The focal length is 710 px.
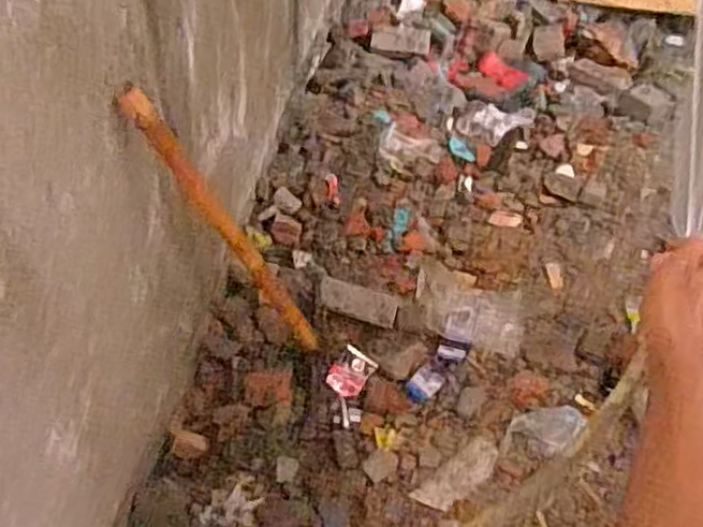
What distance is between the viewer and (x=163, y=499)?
1.478 meters

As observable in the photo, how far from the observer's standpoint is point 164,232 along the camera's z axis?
130.9 centimetres

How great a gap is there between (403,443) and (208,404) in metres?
0.454

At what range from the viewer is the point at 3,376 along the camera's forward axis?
33.80 inches

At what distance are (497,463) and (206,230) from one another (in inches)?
31.98

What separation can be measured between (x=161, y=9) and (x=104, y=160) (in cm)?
26.5

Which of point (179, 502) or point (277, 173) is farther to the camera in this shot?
point (277, 173)

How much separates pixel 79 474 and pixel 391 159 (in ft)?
4.168

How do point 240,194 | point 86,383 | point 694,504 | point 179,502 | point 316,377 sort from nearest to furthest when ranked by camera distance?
1. point 694,504
2. point 86,383
3. point 179,502
4. point 316,377
5. point 240,194

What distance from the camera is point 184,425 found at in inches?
62.88

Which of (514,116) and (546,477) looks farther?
(514,116)

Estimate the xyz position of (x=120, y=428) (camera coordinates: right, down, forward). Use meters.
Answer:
(-0.427, 0.306, 1.290)

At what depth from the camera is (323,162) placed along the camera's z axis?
6.641 feet

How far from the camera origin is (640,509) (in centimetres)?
45.8

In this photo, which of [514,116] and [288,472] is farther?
[514,116]

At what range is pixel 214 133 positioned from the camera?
1.473m

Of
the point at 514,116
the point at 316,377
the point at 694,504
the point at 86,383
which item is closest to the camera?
the point at 694,504

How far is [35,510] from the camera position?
1.019 metres

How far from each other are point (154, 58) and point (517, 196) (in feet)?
4.113

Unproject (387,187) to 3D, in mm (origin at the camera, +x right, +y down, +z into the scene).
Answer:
(103, -218, 2043)

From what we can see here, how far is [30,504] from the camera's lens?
0.997 meters

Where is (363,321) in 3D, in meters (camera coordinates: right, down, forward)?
(0.029, 0.145, 1.771)

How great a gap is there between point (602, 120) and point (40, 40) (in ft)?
6.189
